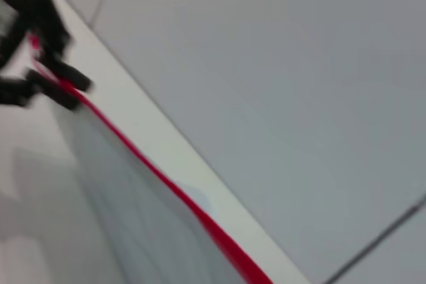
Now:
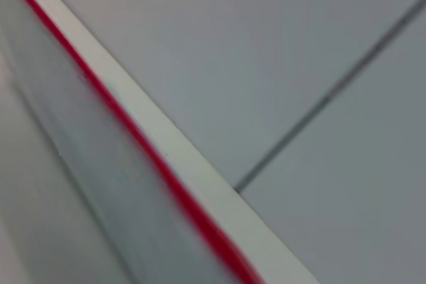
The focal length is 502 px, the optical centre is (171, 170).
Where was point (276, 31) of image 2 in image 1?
[365, 143]
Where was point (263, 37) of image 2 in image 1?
[351, 148]
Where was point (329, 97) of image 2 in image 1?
[419, 209]
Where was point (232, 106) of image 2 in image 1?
[318, 208]
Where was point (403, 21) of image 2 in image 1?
out of view
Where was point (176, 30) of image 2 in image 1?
[263, 134]
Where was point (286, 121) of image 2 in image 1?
[375, 228]
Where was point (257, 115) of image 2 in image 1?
[344, 219]
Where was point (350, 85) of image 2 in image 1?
out of view
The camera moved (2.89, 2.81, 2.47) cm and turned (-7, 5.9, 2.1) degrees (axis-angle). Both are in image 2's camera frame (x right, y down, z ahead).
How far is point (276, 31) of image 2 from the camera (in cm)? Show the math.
Same point in image 1: (365, 143)
Lens distortion: small
With the camera's turn undone = (365, 143) rotated by (7, -5.9, -2.1) degrees = (308, 77)
Parallax in y = 77 - 31 = 46 px
Pixels from centre = 77 - 170 = -93 px
Depth = (focal length * move down - pixels from centre * move ahead) / parallax = (502 * 2.81 - (-93) * 2.47) / 46 = (1410.62 - (-229.71)) / 46 = 1640.33 / 46 = 35.7 cm
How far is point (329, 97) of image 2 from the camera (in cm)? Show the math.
Same point in image 1: (419, 209)
Lens distortion: small
With the camera's turn undone = (419, 209) rotated by (7, -5.9, -2.1) degrees = (357, 139)
Parallax in y = 139 - 97 = 42 px
Pixels from centre = 139 - 170 = -31 px
Depth = (focal length * move down - pixels from centre * move ahead) / parallax = (502 * 2.81 - (-31) * 2.47) / 42 = (1410.62 - (-76.57)) / 42 = 1487.19 / 42 = 35.4 cm
